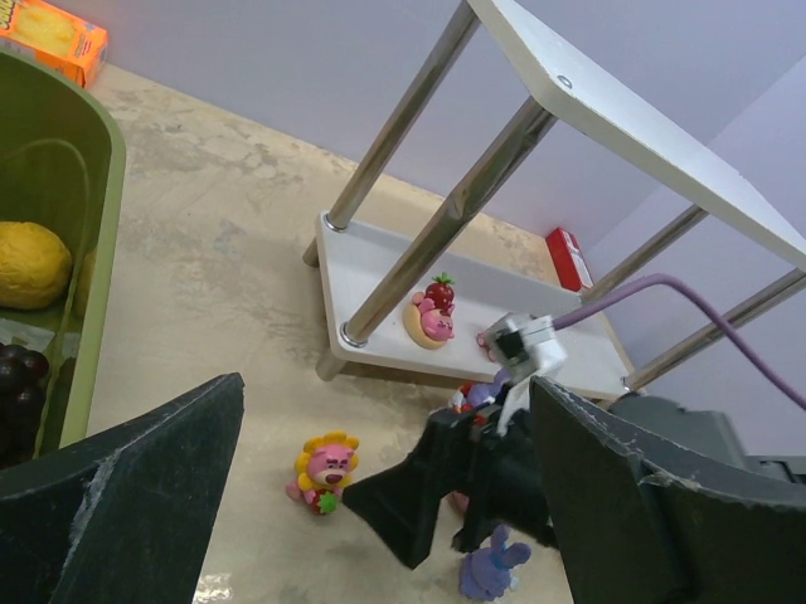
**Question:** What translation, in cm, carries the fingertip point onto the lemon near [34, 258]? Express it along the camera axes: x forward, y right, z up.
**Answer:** (18.5, -25.1, 5.7)

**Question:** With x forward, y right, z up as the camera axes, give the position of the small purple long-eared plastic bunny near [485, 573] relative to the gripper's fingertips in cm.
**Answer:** (27.2, 7.2, -20.6)

